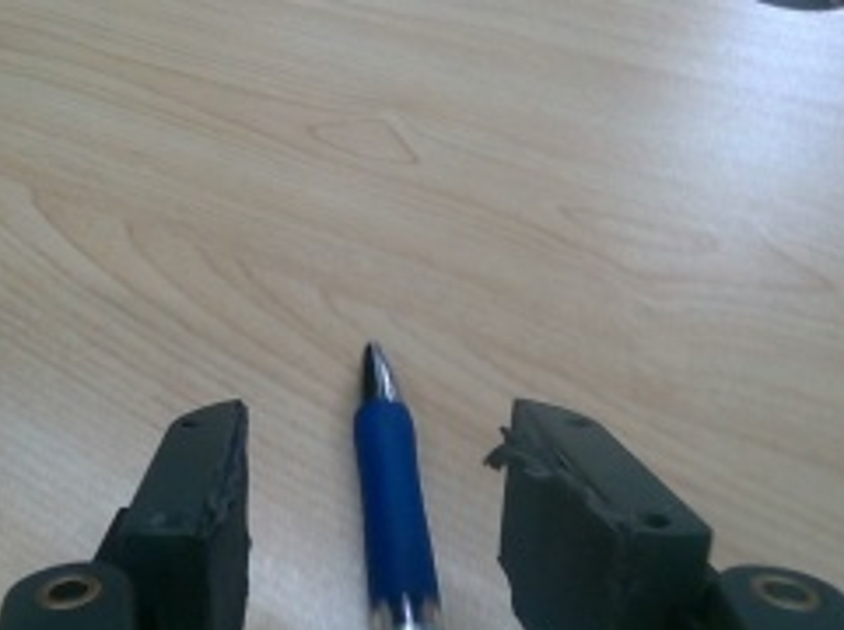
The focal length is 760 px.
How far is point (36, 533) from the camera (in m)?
0.14
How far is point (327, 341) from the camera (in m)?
0.17
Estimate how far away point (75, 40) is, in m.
0.23
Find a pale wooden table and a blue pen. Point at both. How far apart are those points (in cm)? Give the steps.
Pale wooden table: pixel (660, 229), depth ≈ 18.0 cm
Blue pen: pixel (397, 526), depth ≈ 13.3 cm
Difference across the image ≈ 9.3 cm
Depth difference = 18.0 - 13.3 = 4.7 cm
Distance = √(difference across the image² + depth difference²) = √(9.3² + 4.7²) = 10.4 cm
